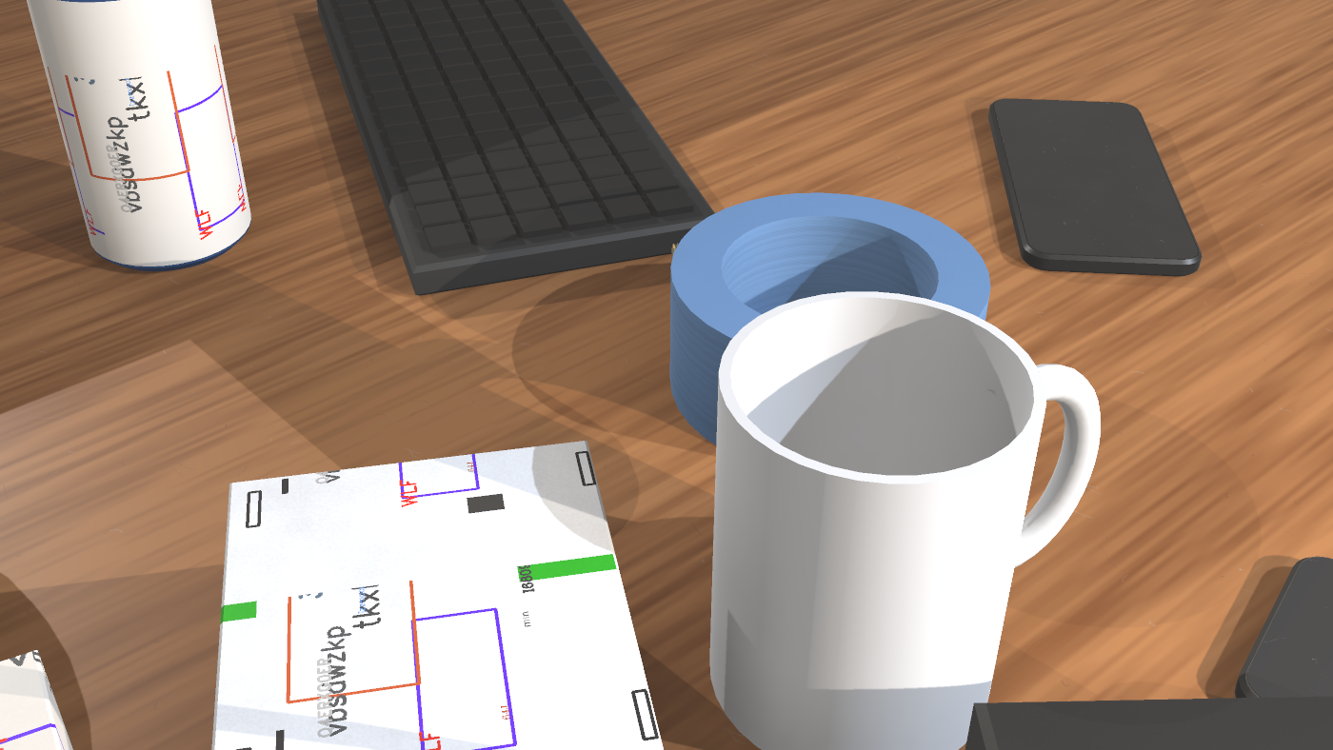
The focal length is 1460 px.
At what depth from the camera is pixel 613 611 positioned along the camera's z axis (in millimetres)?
351

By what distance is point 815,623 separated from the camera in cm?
36.2

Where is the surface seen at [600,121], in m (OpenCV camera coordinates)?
(-0.031, -0.117, 0.675)

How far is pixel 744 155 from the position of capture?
0.685 m

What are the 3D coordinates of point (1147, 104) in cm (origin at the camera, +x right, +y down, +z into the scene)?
(24.1, -13.6, 73.1)

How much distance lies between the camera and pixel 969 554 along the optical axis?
351mm

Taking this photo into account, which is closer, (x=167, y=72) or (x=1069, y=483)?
(x=1069, y=483)

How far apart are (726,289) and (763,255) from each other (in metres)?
0.049

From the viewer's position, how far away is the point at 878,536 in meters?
0.341

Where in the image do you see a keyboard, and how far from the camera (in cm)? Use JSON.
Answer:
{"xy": [504, 141], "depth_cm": 65.9}

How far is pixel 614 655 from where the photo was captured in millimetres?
339

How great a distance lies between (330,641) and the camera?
34.2 cm

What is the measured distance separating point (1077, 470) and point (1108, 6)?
502 millimetres

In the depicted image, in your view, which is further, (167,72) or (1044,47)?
(1044,47)

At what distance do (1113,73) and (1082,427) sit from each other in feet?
1.350

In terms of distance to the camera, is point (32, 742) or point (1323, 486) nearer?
point (32, 742)

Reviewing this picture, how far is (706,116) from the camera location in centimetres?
71.8

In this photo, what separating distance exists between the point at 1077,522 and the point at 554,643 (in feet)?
0.690
